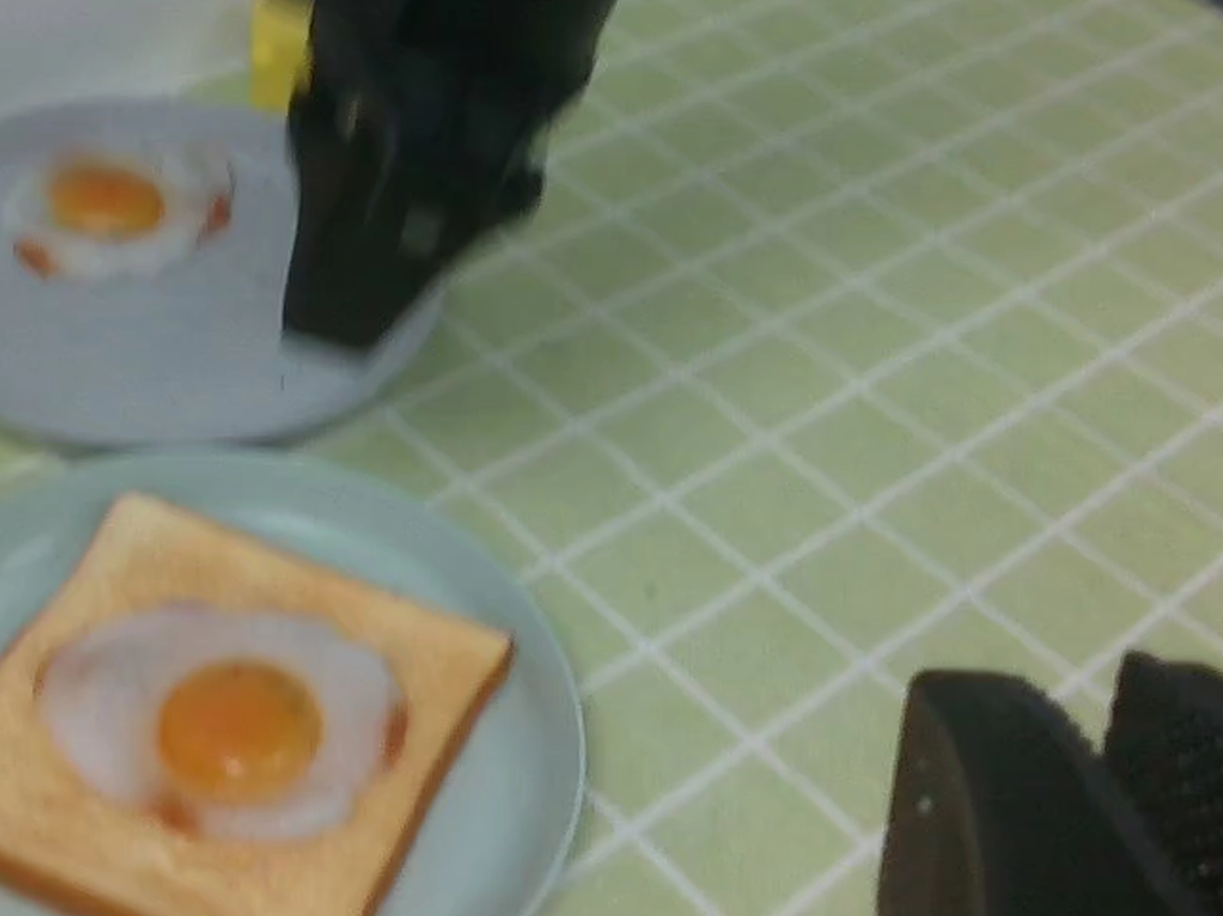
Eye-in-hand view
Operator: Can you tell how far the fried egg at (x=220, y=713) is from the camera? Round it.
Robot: I'd say 0.42 m.
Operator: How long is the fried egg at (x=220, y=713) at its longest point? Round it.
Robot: Around 0.09 m long.
